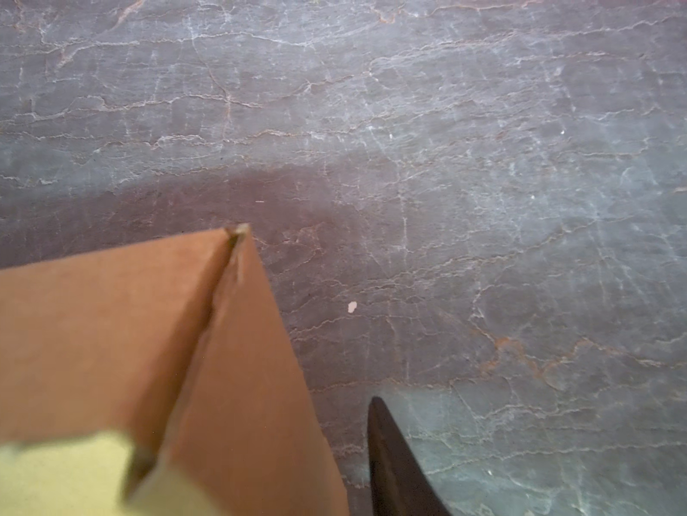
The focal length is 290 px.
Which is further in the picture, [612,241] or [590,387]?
[612,241]

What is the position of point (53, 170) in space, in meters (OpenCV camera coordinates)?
(-0.231, -0.065, 0.214)

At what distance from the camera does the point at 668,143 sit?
23.2 centimetres

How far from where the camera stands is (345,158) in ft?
0.730

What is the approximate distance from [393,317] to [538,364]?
8.9 centimetres

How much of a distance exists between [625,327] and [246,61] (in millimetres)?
337

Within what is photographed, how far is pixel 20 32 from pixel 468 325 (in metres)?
0.468

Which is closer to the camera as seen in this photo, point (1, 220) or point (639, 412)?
point (639, 412)

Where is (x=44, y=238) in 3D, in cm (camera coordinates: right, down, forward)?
(-22.0, -1.3, 19.8)

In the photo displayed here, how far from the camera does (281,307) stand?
18.9 centimetres

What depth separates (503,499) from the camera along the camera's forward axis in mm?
164

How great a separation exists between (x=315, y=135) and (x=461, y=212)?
12.4cm

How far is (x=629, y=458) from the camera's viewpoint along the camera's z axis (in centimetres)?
17.2

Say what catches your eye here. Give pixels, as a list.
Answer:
- box (231, 357)

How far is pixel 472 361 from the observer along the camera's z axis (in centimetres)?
18.4

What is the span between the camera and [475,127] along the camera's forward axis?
9.17 inches

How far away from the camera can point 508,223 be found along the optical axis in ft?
0.690
